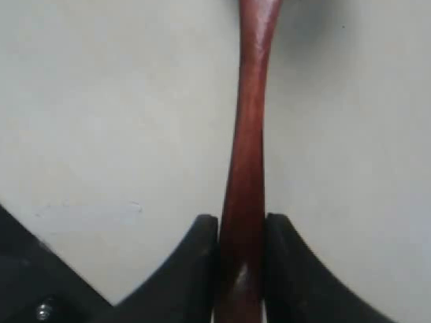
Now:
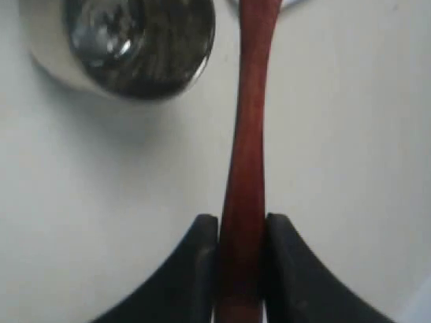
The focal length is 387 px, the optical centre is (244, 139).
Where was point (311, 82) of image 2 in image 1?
out of view
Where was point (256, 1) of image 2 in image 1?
moved
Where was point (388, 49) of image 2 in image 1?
out of view
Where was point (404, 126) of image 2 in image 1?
out of view
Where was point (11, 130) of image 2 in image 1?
[198, 29]
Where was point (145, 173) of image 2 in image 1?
[315, 72]
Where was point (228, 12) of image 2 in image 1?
out of view
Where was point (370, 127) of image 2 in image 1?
out of view
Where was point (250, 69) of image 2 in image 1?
moved
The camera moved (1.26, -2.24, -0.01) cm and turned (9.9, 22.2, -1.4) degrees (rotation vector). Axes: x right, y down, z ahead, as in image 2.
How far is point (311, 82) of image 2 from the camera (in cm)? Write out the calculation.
Match in image 1: out of view, so can't triangulate
Depth: about 35.0 cm
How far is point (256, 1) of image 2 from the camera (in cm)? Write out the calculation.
Match in image 1: it moved, so can't triangulate
Depth: about 10.4 cm
